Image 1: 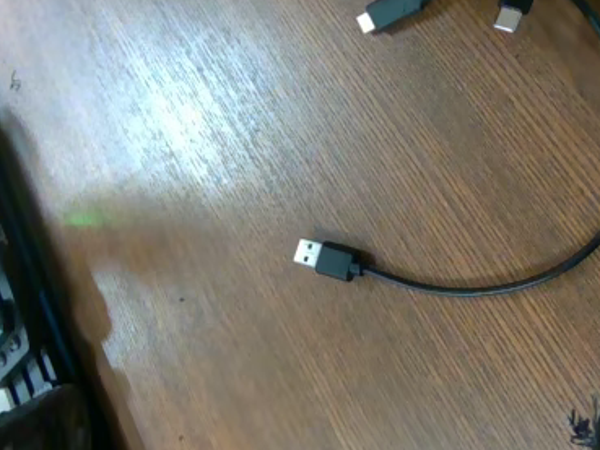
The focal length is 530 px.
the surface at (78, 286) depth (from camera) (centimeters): 35.9
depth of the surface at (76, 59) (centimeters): 36.3
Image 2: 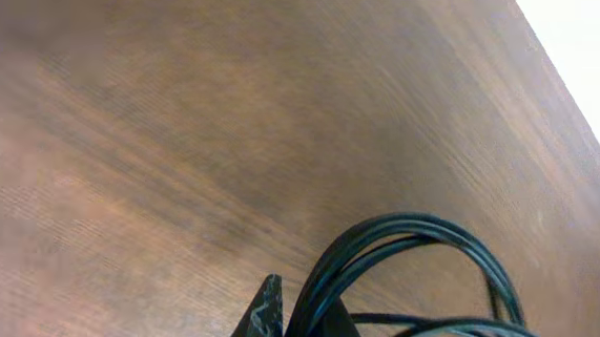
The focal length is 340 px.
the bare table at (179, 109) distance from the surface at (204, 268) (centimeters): 9.1
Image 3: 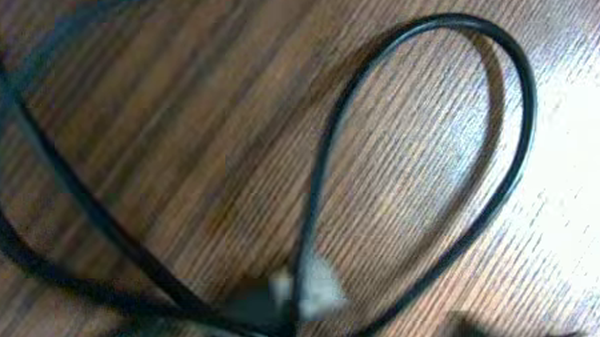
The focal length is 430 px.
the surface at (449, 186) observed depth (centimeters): 11.4
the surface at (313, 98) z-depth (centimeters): 10.8
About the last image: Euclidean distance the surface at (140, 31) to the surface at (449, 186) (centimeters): 8.6
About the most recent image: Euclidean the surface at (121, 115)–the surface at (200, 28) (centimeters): 2.7
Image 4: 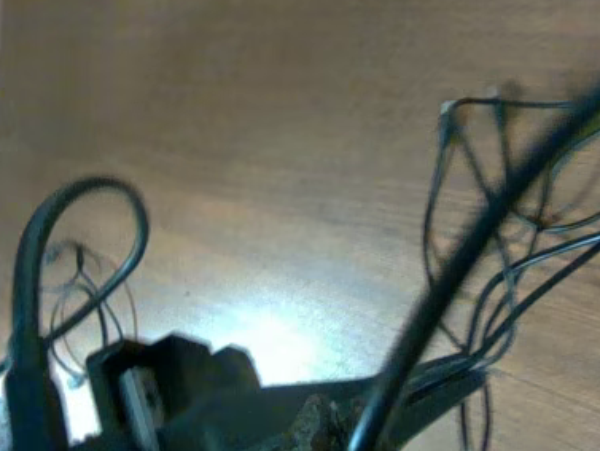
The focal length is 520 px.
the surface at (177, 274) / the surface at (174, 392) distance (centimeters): 36.2
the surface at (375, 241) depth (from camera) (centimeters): 37.4
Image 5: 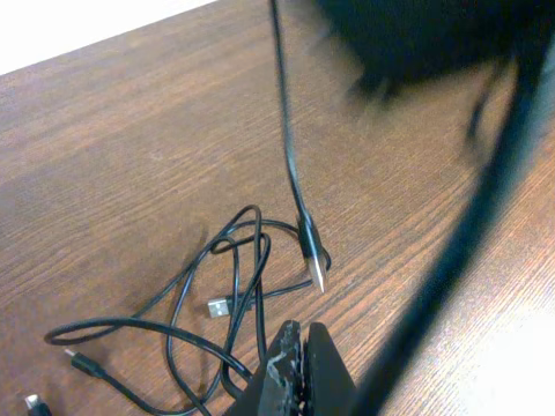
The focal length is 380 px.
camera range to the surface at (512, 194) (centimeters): 33.2
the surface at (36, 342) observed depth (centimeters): 26.1
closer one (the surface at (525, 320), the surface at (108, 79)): surface at (525, 320)
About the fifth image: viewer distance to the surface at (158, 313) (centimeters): 27.1
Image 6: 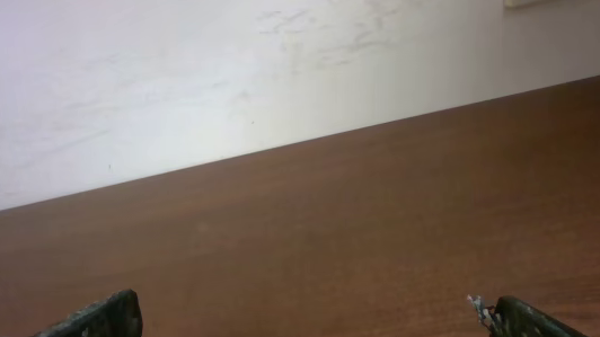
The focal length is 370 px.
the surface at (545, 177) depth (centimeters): 38.8
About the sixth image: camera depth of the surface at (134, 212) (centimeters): 55.7
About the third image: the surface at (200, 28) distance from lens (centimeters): 10.4
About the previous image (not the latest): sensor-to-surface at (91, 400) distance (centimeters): 24.1
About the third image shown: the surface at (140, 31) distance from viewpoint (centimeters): 10.2
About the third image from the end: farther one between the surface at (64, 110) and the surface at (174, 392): surface at (64, 110)
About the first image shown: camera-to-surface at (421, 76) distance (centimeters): 22.0
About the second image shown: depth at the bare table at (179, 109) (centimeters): 19.5
